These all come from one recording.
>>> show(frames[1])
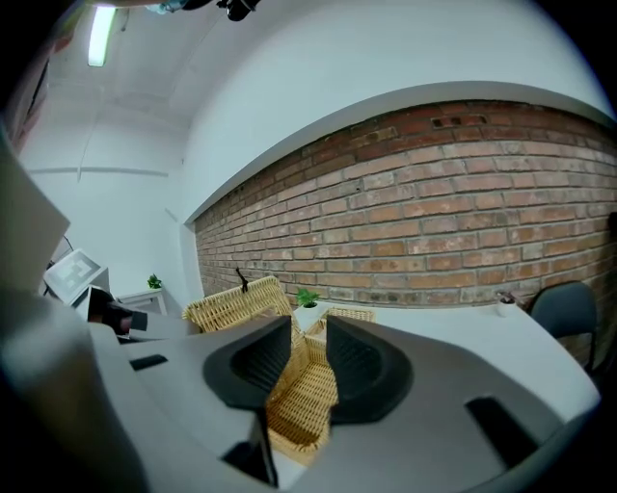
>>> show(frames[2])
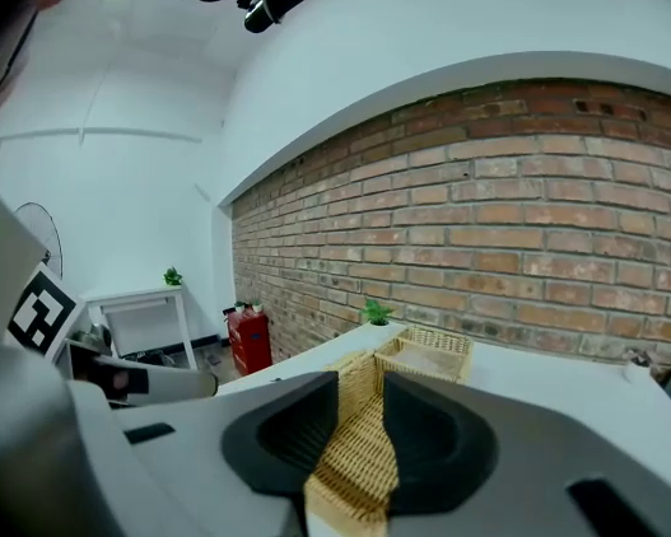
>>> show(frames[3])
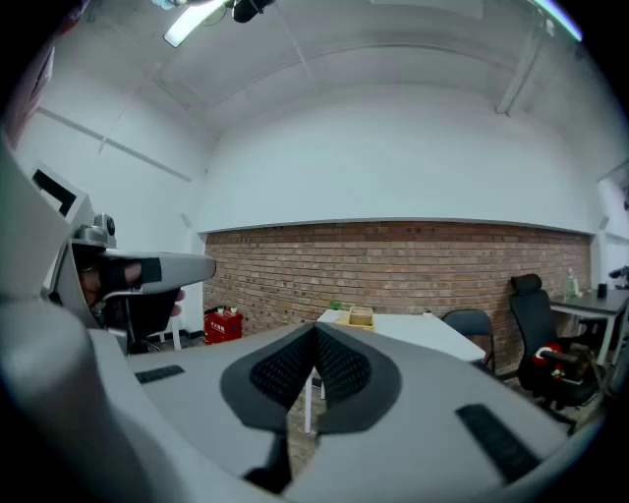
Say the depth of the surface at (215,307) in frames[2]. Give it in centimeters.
171.8 centimeters
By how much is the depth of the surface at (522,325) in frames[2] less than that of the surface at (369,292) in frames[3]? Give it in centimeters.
68.6 centimeters
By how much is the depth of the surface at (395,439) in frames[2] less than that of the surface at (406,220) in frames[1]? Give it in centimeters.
32.1 centimeters
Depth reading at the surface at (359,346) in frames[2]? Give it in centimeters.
42.6 centimeters
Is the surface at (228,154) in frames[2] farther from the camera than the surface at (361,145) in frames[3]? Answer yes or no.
yes
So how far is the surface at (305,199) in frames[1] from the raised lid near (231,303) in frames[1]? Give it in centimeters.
52.2 centimeters
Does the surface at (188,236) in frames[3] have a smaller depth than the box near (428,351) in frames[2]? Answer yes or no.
no
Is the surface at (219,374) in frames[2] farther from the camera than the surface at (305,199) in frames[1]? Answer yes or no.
yes
